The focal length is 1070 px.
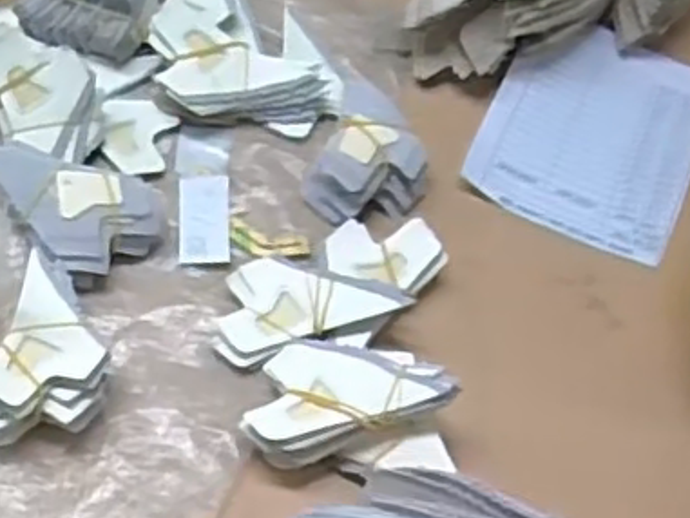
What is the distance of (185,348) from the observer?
471 mm

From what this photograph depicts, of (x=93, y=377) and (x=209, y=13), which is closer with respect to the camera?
(x=93, y=377)

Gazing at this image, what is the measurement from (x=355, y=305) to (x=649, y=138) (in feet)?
0.668

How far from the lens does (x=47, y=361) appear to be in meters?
0.428

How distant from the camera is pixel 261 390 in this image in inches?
18.16

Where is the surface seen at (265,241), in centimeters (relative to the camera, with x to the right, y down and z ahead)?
(-3.8, -0.8, 50.5)

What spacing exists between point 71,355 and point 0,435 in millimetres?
43

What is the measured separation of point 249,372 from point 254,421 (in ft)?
0.116

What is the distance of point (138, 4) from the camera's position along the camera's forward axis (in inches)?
21.25

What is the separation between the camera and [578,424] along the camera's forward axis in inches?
19.30

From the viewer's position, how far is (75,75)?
508 millimetres

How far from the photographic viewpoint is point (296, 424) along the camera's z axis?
43.3 centimetres

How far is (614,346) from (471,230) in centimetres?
8.5

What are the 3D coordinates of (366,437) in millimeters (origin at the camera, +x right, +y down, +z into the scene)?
(8, 73, 444)

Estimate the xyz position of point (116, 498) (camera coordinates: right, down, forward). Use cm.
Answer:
(-9.3, 9.7, 42.6)

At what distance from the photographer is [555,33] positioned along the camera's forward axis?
1.911ft

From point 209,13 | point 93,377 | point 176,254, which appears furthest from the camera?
point 209,13

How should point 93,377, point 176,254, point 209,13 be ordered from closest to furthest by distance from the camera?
1. point 93,377
2. point 176,254
3. point 209,13

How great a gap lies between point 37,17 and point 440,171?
0.219m

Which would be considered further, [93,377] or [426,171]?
[426,171]

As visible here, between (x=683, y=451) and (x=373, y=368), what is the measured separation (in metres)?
0.146

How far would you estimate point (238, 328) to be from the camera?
471mm

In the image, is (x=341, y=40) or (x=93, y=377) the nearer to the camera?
(x=93, y=377)
